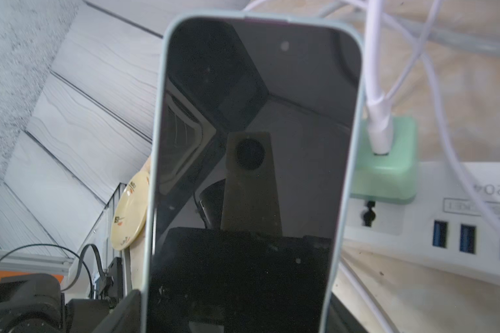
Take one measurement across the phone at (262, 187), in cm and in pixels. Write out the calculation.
Physical size ≈ 6.5 cm
Edges: (151, 177), (348, 195)
Size in pixels = sqrt((348 - 151)^2 + (195 - 177)^2) = 198 px
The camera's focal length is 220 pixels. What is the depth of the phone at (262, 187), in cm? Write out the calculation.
Distance = focal length * physical size / size in pixels = 220 * 6.5 / 198 = 7.2 cm
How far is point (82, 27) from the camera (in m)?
0.397
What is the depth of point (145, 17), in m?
0.407
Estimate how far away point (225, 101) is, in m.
0.072
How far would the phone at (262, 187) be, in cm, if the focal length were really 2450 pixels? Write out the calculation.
Distance = focal length * physical size / size in pixels = 2450 * 6.5 / 198 = 80.4 cm
